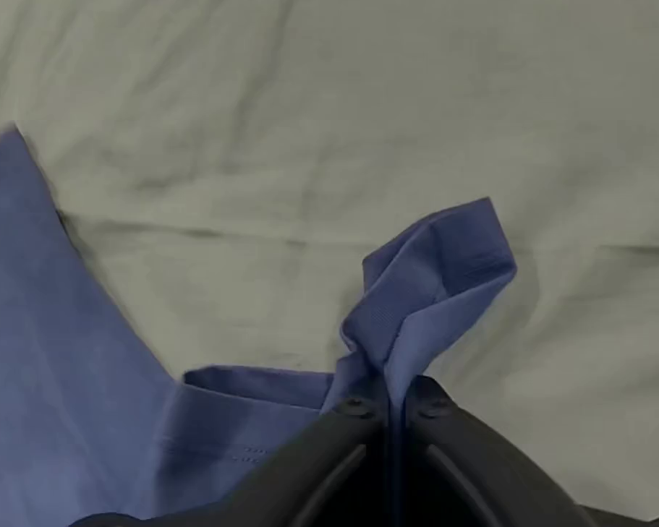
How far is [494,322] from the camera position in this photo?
120 millimetres

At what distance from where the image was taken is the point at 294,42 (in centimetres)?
17.8

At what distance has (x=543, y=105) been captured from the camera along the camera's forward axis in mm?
141

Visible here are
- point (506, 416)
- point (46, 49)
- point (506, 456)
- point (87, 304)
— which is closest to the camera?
point (506, 456)

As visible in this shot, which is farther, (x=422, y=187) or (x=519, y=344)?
(x=422, y=187)

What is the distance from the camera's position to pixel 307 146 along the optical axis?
15.6 cm

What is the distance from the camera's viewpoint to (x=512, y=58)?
15.1cm

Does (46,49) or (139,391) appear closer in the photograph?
(139,391)

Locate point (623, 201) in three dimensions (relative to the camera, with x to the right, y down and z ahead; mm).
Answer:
(106, -20, 122)

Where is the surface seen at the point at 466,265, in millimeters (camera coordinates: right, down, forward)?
(42, 1, 121)

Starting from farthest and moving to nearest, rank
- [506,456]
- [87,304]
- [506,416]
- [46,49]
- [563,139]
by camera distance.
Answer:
[46,49] > [87,304] > [563,139] > [506,416] > [506,456]

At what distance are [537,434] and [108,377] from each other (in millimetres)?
154

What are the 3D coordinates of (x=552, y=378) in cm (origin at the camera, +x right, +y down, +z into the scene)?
(6.7, 3.8, 11.2)

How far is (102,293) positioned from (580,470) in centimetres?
18.4

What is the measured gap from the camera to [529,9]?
0.159m

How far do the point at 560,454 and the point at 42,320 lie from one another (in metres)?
0.210

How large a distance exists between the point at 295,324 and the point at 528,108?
12.1cm

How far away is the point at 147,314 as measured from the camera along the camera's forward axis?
148 mm

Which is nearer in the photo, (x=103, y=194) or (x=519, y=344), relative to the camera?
(x=519, y=344)

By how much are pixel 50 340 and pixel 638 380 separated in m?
0.229

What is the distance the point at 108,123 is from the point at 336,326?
157 millimetres

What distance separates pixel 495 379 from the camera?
11.7 centimetres

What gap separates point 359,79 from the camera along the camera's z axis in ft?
0.532
